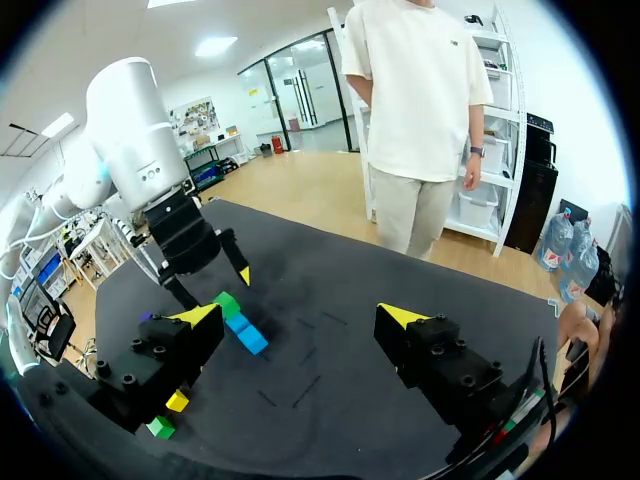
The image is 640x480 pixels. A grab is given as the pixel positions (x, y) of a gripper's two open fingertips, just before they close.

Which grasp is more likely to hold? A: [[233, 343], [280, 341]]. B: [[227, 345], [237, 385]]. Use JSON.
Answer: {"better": "A", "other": "misses"}

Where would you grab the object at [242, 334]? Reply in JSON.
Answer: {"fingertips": [[243, 352], [268, 333]]}

